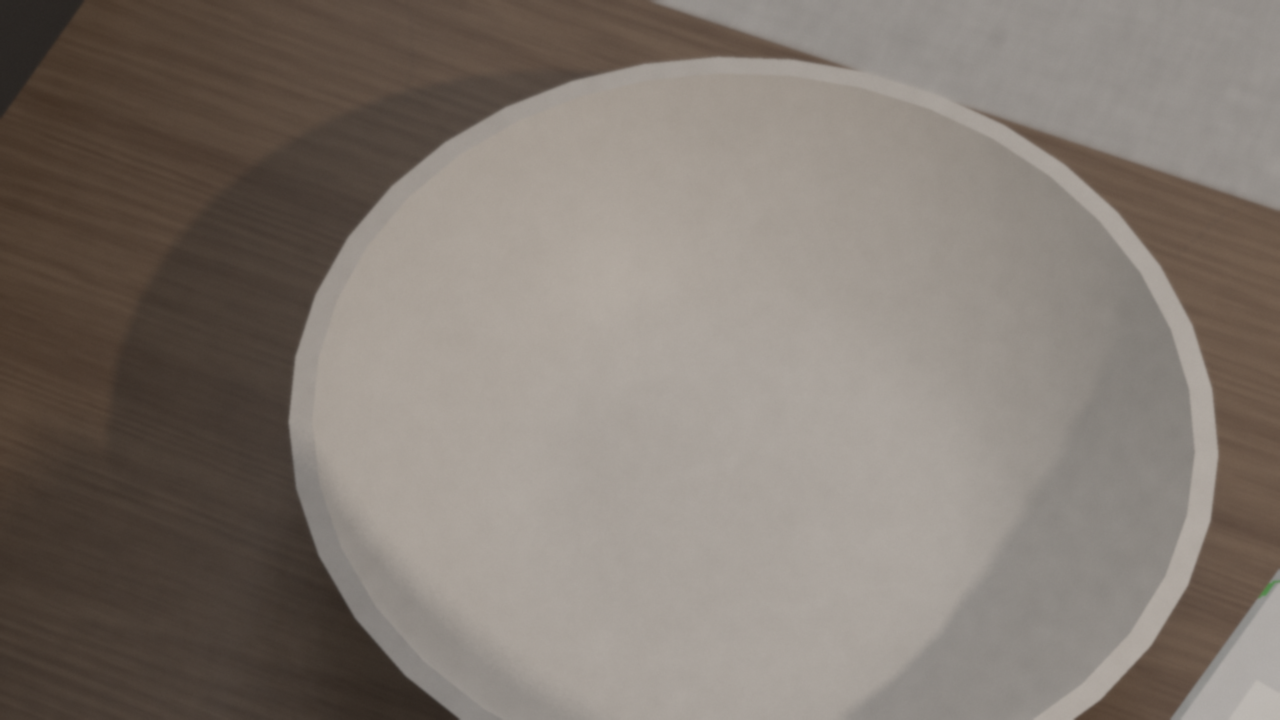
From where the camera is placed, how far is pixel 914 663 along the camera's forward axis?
45.8 cm

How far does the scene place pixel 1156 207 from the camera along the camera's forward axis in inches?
20.11

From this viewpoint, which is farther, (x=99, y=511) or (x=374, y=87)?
(x=374, y=87)

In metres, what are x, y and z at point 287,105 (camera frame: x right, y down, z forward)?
(-0.053, -0.038, 0.518)

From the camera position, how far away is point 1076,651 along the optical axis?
0.441 metres

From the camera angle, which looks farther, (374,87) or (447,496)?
(374,87)

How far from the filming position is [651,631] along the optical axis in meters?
0.459

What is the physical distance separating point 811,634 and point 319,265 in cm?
9.5

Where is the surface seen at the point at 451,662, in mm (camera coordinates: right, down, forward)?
(-24, 39, 439)

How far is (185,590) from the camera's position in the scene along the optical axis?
46.6 centimetres

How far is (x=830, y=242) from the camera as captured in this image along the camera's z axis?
48.9cm

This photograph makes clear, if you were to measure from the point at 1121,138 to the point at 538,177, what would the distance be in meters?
1.275

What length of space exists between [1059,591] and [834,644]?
1.21 inches

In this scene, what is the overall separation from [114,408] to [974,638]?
0.411 feet

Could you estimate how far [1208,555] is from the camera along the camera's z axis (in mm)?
474

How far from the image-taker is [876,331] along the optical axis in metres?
0.487

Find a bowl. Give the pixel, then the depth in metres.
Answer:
(752,411), 0.481 metres

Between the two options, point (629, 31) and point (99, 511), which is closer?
point (99, 511)
